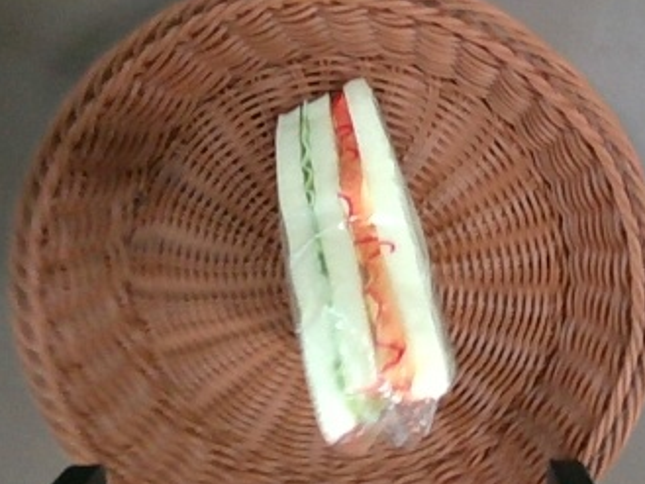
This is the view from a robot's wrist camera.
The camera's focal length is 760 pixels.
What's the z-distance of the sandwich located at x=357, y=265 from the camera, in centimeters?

~29.4 centimeters

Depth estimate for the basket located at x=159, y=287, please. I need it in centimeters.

~39.7 centimeters

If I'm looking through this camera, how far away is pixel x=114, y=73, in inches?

~13.1 inches

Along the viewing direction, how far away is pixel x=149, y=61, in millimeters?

~333 millimeters

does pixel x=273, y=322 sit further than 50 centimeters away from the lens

No

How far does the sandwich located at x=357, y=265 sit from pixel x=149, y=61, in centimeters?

~12.8 centimeters

